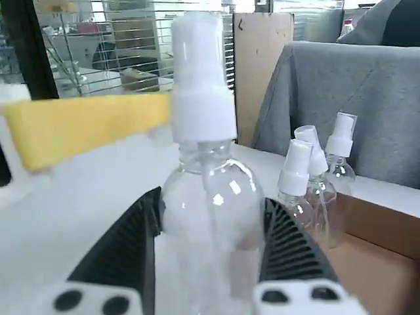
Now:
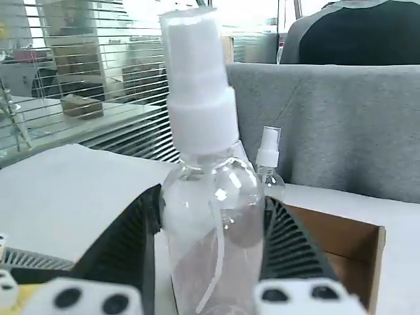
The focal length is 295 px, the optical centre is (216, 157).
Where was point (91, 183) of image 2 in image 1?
[150, 157]
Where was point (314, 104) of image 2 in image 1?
[391, 90]
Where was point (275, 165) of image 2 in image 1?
[347, 155]
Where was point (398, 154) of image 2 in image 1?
out of view
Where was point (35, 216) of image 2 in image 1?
[100, 184]
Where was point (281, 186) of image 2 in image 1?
[350, 177]
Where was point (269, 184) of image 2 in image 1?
[337, 174]
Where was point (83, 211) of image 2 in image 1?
[142, 183]
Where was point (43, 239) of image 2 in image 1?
[108, 206]
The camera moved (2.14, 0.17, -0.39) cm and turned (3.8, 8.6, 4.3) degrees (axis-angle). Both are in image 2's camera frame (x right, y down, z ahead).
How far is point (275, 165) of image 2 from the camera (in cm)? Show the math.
In image 1: (347, 155)
Lens distortion: small
Without the rotation = (347, 155) rotated by (-3.8, -8.6, -4.3) degrees = (297, 166)
Shift in x = 297 - 275 = 22 px
Pixels from centre = 297 - 216 = 81 px
Depth = (focal length * move right - pixels from centre * move ahead) / shift = (295 * 2.14 - 81 * (-0.39)) / 22 = (631.3 - (-31.59)) / 22 = 662.89 / 22 = 30.1 cm
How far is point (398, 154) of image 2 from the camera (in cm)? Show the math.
In image 1: out of view, so can't triangulate
Estimated depth ~ 41.5 cm
